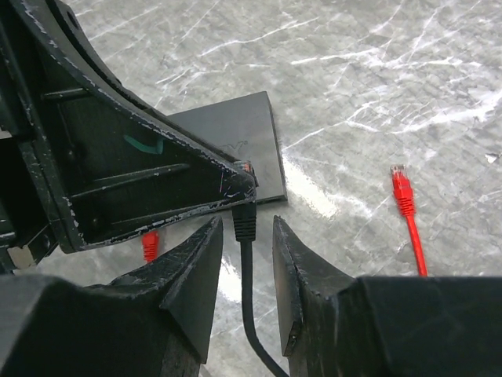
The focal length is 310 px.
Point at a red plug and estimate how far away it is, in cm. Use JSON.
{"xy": [403, 192], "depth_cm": 25.2}
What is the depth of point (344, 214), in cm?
26.9
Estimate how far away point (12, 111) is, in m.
0.102
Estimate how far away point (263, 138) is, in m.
0.272
